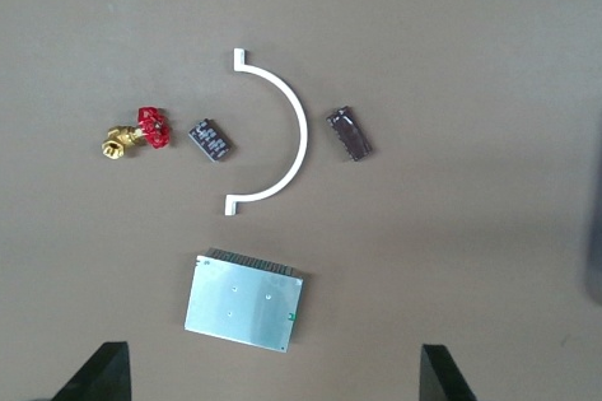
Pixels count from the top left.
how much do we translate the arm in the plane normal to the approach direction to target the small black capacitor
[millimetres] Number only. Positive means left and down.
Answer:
[102, -77]
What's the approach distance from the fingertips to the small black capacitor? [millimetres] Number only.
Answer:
424
